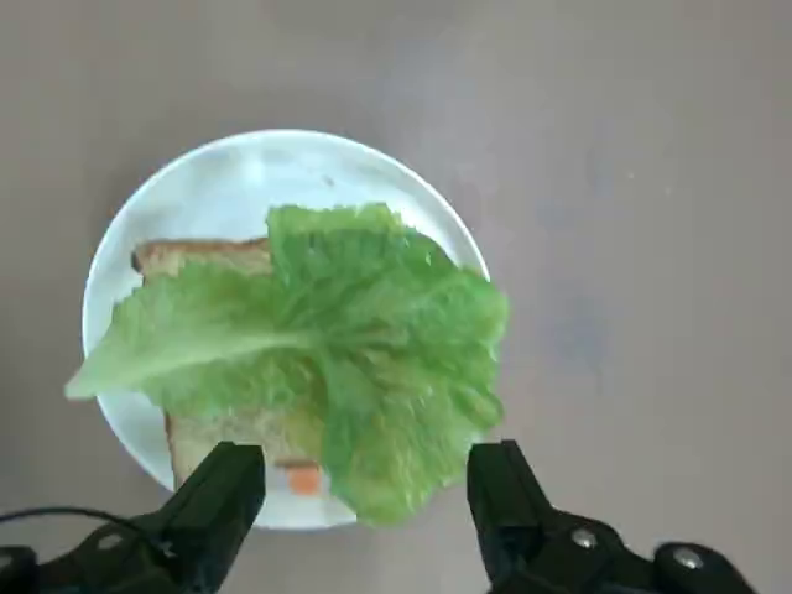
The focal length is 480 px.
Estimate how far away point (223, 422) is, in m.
0.21
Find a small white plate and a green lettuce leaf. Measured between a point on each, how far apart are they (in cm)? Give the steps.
Small white plate: at (215, 192), depth: about 21.0 cm
Green lettuce leaf: at (369, 337), depth: about 19.2 cm
Offset in the image plane: about 9.3 cm
Depth offset = 21.0 - 19.2 = 1.8 cm
Straight-line distance = sqrt(offset in the image plane^2 + depth offset^2) = sqrt(9.3^2 + 1.8^2) = 9.5 cm
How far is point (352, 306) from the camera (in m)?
0.19
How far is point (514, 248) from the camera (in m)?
0.23
